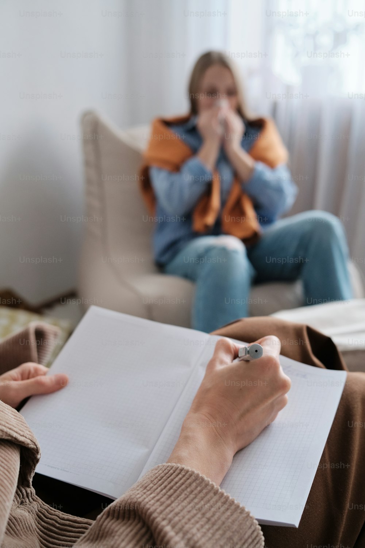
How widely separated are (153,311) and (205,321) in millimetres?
147

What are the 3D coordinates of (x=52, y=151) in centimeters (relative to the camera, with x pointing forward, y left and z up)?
(182, 49, 46)

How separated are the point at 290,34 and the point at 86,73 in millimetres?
796

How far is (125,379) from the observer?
0.66 meters

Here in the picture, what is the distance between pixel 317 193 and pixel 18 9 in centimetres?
128

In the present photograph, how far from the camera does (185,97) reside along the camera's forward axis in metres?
2.18

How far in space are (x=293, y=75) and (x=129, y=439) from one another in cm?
171

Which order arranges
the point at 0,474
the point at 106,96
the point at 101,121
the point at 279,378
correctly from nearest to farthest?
the point at 0,474 → the point at 279,378 → the point at 101,121 → the point at 106,96

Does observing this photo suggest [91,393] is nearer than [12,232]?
Yes

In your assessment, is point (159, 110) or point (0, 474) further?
point (159, 110)

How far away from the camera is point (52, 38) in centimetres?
171

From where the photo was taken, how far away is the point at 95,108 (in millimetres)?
1983

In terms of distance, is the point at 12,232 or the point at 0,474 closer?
the point at 0,474

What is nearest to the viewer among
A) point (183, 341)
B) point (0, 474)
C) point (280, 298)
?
point (0, 474)

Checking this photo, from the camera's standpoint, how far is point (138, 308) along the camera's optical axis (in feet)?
4.39

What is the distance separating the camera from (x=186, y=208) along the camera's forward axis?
5.16ft

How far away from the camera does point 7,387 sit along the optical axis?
24.5 inches

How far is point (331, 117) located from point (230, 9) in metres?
0.60

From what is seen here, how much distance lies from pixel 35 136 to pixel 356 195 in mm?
1250

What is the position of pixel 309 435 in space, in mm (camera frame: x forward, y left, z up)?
(552, -145, -185)

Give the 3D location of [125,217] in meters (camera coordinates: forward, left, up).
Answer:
(1.68, 0.20, 0.19)

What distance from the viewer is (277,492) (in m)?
0.50

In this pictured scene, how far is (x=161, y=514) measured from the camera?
0.42 metres
